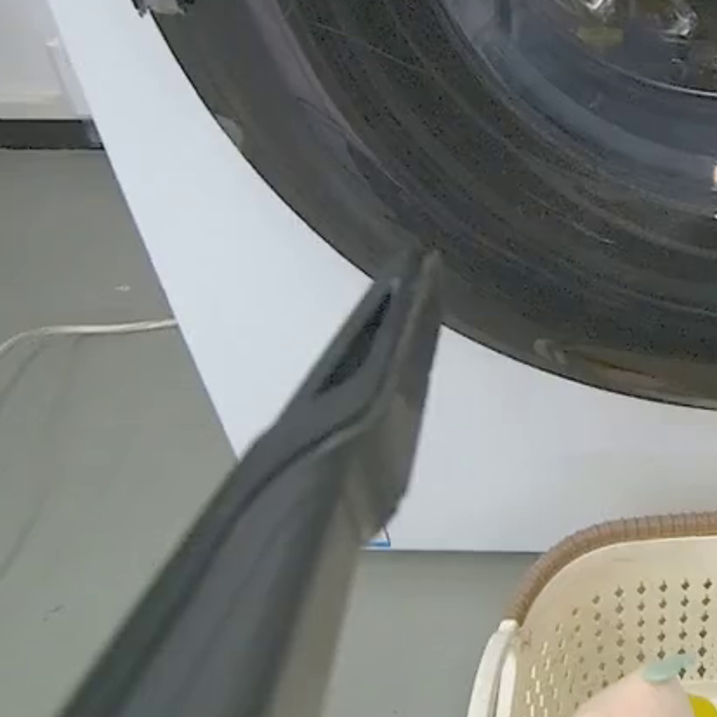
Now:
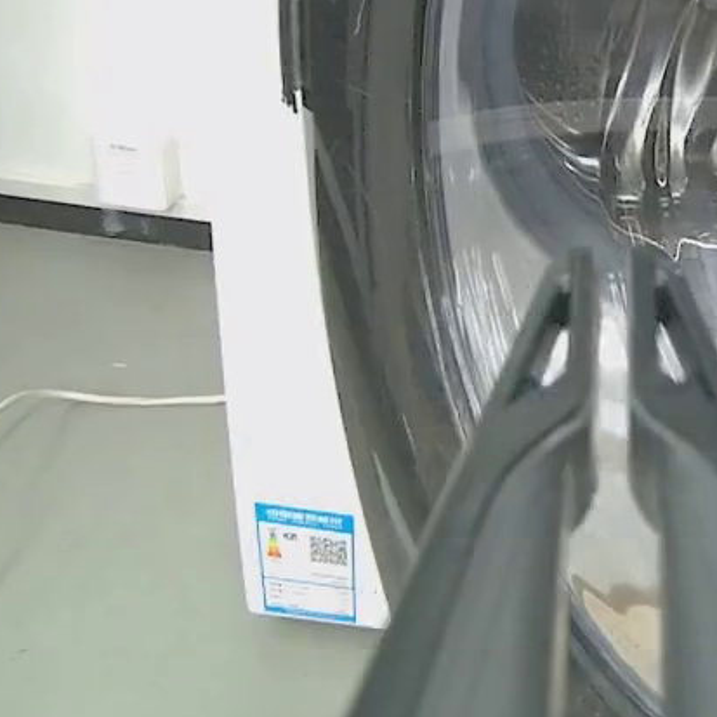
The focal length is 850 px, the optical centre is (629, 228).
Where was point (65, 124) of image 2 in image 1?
[17, 36]
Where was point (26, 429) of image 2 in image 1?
[33, 372]
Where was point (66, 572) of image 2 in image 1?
[90, 520]
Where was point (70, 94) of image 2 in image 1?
[13, 2]
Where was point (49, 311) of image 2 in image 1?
[43, 240]
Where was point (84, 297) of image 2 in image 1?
[77, 220]
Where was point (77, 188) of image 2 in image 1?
[49, 101]
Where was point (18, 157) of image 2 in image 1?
out of view
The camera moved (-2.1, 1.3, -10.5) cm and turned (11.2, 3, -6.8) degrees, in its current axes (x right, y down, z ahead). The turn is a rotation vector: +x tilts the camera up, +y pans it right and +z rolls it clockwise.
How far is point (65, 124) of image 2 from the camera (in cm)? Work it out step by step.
Same point in image 1: (17, 36)
Lens distortion: too large to triangulate
Depth: about 107.2 cm
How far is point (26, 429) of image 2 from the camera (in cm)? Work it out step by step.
Same point in image 1: (33, 372)
Lens distortion: too large to triangulate
Depth: about 80.9 cm
